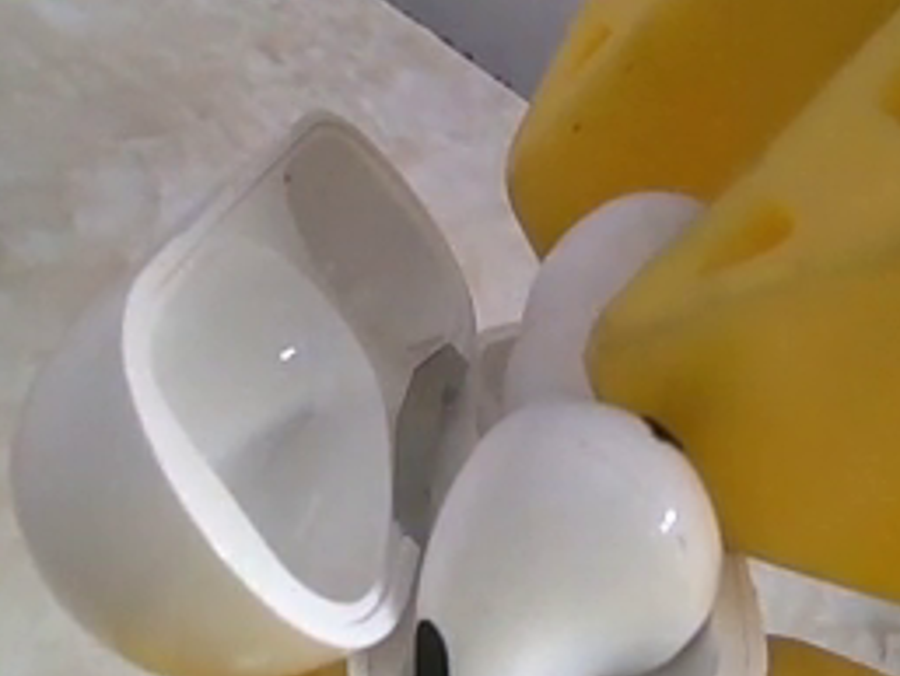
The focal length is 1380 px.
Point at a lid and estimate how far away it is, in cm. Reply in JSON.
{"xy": [232, 429], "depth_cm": 7.0}
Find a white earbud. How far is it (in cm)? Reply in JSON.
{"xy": [607, 250], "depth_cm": 9.0}
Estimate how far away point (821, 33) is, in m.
0.110
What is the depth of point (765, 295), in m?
0.068
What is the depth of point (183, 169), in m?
0.456
